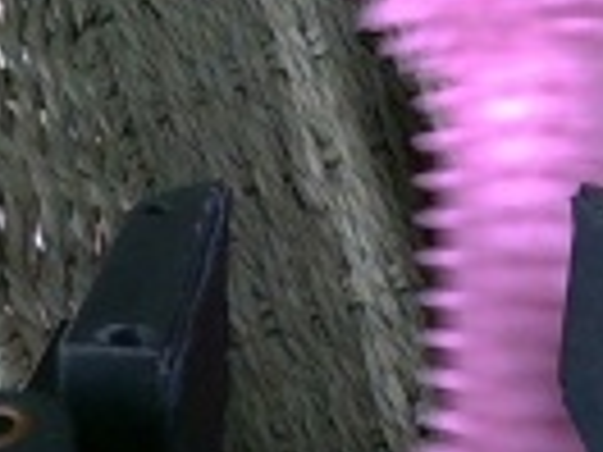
### Between the point at (239, 20) and the toy at (509, 276), how far is it?
About 8.0 centimetres.

### Judge whether the point at (431, 426) lies more than 40 centimetres away from the camera.
No.

### Please verify whether the lens is less than 8 centimetres from the toy at (509, 276).
No.

### please estimate depth for the point at (523, 57)
About 15.3 centimetres.

### What's the range from the camera to the point at (545, 248)?
About 14.0 centimetres.

